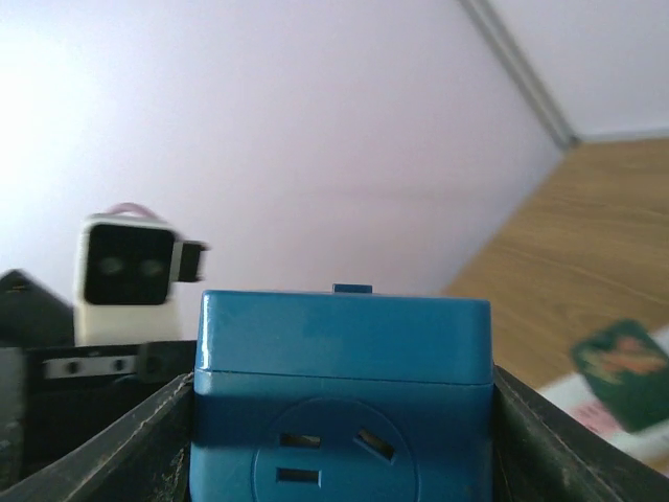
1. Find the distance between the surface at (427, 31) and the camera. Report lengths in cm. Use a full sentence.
The z-distance from the camera to the surface at (427, 31) is 63.6 cm.
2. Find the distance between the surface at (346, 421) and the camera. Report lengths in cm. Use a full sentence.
The z-distance from the camera to the surface at (346, 421) is 7.6 cm.
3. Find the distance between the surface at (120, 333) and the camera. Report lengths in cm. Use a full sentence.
The z-distance from the camera to the surface at (120, 333) is 21.0 cm.
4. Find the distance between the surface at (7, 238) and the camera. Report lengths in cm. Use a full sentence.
The z-distance from the camera to the surface at (7, 238) is 54.4 cm.
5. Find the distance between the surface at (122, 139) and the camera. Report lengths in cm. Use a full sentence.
The z-distance from the camera to the surface at (122, 139) is 55.6 cm.
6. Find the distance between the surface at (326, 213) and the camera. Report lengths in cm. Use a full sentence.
The z-distance from the camera to the surface at (326, 213) is 65.4 cm.
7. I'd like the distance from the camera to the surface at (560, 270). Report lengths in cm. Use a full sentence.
The distance between the lens and the surface at (560, 270) is 52.2 cm.
